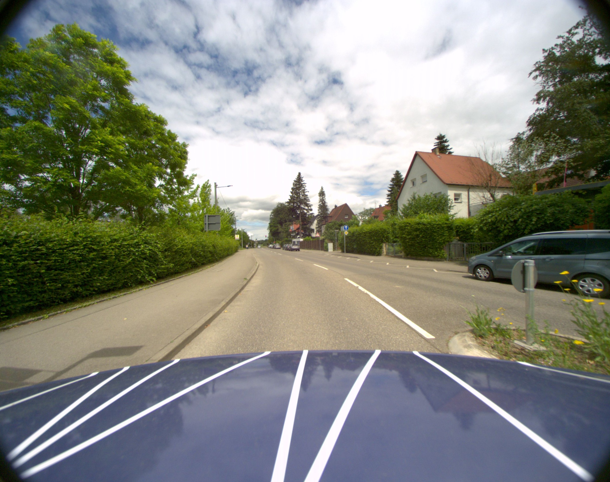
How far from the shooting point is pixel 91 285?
564 centimetres

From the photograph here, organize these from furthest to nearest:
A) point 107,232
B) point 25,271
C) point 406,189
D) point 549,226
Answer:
1. point 406,189
2. point 549,226
3. point 107,232
4. point 25,271

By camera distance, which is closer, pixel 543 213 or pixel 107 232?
pixel 107 232

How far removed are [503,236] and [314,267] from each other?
949 cm

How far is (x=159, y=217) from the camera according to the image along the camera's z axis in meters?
12.3

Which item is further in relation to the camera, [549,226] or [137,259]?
[549,226]

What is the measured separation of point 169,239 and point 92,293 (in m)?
4.16

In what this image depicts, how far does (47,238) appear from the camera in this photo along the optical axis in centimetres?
478

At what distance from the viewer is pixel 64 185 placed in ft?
21.1

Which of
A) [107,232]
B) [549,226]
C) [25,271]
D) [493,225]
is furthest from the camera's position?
[493,225]

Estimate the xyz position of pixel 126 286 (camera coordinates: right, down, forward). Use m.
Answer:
(-5.76, 1.38, 6.85)

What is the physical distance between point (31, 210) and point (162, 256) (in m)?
3.73

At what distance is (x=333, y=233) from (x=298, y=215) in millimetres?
42062

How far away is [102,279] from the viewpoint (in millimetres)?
5923

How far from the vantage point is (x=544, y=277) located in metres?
6.35

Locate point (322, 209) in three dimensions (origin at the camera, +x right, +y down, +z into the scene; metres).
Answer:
(5.18, -11.00, 69.73)

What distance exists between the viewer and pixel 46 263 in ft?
15.3

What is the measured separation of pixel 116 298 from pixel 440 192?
26367 millimetres

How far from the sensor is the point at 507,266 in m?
7.20

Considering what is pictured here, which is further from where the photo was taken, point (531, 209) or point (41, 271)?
point (531, 209)

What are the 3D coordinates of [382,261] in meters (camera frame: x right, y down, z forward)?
(6.33, 1.48, 17.74)

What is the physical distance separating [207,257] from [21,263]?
34.2ft

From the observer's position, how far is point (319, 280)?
919 cm
